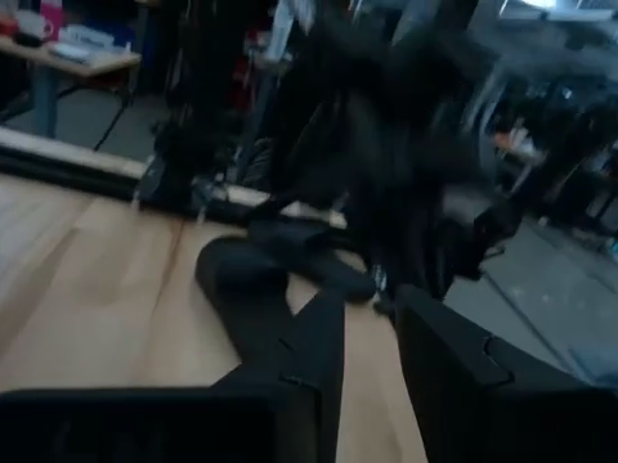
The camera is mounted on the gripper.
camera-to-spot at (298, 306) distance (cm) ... 60.7
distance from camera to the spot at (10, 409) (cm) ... 3.6
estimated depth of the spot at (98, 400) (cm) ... 3.5
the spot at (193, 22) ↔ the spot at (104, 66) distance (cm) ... 154.6
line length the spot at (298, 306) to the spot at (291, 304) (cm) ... 1.1
